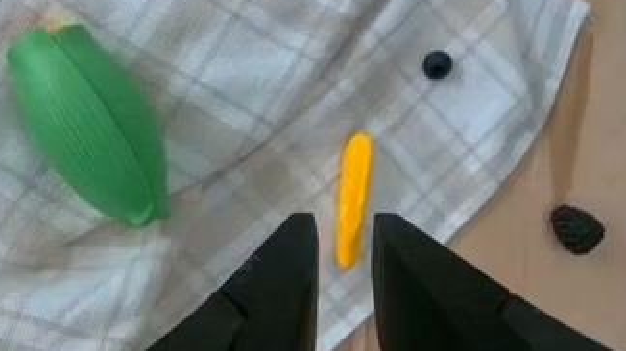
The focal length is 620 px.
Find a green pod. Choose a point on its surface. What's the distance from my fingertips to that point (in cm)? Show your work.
Where the fingertips would meet: pixel (355, 246), depth ≈ 11.0 cm
Green pod: pixel (87, 112), depth ≈ 24.1 cm
Ahead = object depth - fingertip depth = 24.1 - 11.0 = 13.1 cm
Right of the fingertips ≈ -9.2 cm
Down from the fingertips ≈ -2.9 cm
Total distance = √(ahead² + right² + down²) = √(13.1² + (-9.2)² + (-2.9)²) = 16.3 cm
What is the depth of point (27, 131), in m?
0.26
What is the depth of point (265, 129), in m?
0.30
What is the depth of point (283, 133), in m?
0.31
